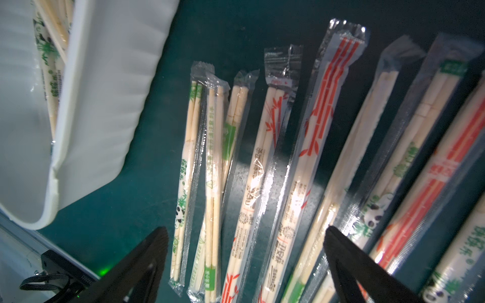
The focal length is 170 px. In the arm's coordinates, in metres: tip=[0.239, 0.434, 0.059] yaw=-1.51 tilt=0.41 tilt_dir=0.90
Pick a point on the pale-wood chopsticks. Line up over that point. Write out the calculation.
Pale-wood chopsticks: pixel (258, 168)
Where the gripper would land: (259, 202)
Error right in the picture ≈ -0.001 m
Error up in the picture ≈ 0.026 m
Picture right, in the arm's axes = (cos(yaw), sin(yaw)) = (cos(-1.51), sin(-1.51)) = (0.061, -0.998)
Picture up, in the arm's axes = (-sin(yaw), cos(yaw)) = (0.998, 0.061)
Move = error right * picture right + error up * picture up = -0.001 * (0.061, -0.998) + 0.026 * (0.998, 0.061) = (0.026, 0.003) m
Goal = tip + move = (0.239, 0.434) + (0.026, 0.003) = (0.265, 0.437) m
Distance to move = sqrt(0.026^2 + 0.003^2) = 0.026 m
Lined up to begin with (within 0.02 m)? 0.026 >= 0.02, so no
